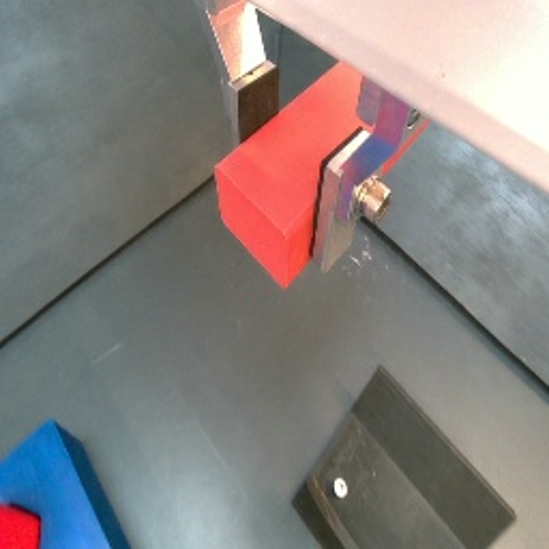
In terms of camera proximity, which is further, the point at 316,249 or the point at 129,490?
the point at 129,490

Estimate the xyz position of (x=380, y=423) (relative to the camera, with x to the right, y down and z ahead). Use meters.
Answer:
(0.094, 0.092, 0.280)

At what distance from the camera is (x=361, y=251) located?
37.7cm

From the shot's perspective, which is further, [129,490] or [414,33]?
[129,490]

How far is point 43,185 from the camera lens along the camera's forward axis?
1.006 feet

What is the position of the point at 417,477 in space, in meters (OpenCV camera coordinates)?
(0.120, 0.121, 0.267)

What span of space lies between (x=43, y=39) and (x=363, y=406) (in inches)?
14.64

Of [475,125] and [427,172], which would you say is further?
[427,172]

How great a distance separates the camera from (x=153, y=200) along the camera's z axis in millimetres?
365

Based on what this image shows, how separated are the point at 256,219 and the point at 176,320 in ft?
0.72

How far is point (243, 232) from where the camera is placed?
0.14m

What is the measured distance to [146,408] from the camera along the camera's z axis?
289mm

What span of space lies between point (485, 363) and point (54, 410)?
0.40 m

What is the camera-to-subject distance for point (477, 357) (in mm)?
329

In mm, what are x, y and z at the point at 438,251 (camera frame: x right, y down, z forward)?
(180, -20, 353)

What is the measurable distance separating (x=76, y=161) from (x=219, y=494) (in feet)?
0.86

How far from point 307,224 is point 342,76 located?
7.0cm

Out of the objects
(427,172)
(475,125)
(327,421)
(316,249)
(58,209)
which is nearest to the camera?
(475,125)

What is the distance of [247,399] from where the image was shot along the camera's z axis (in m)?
0.30

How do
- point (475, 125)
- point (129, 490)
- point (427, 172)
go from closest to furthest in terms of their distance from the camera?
point (475, 125) < point (129, 490) < point (427, 172)

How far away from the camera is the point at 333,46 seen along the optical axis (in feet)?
0.27

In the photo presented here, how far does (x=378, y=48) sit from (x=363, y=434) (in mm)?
259

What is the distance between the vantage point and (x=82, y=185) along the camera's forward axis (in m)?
0.32
